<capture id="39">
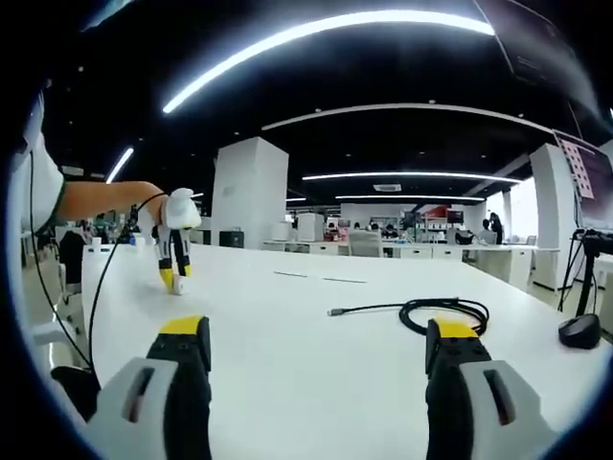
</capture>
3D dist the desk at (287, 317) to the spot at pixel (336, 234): 118 in
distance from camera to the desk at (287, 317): 12 in
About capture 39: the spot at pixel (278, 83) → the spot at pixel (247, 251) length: 87 in
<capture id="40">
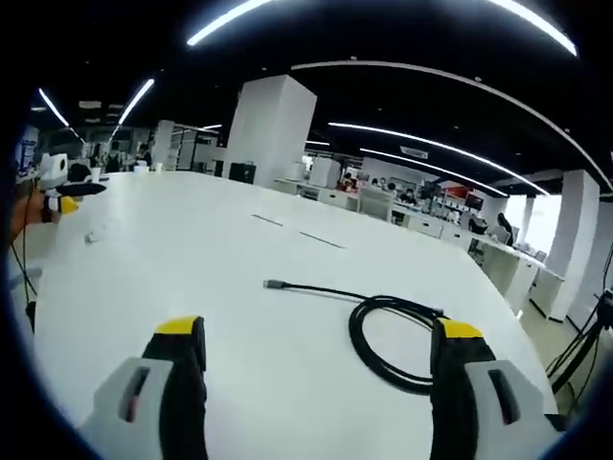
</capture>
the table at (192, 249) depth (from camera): 12 in
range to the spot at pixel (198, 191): 32 in
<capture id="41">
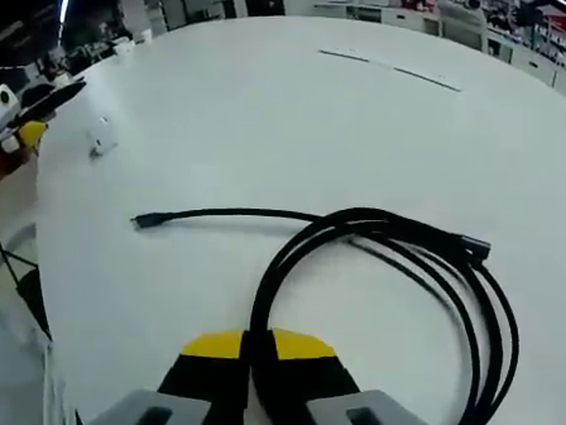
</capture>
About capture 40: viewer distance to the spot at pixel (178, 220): 16 in
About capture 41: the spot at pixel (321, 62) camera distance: 17 in
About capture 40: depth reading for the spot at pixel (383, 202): 76 in
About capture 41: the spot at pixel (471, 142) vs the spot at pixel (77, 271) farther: the spot at pixel (471, 142)
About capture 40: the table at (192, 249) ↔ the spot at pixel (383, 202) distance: 74 in
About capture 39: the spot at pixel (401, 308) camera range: 13 in
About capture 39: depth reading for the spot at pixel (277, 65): 68 in
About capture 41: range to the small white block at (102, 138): 11 in
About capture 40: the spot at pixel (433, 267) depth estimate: 18 in
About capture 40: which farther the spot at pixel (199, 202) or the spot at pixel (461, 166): the spot at pixel (461, 166)
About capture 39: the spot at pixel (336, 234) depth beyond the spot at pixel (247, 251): 76 in
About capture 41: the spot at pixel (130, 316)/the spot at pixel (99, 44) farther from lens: the spot at pixel (99, 44)
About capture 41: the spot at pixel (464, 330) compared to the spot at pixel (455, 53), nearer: the spot at pixel (464, 330)
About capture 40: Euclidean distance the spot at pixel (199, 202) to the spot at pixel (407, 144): 215 in
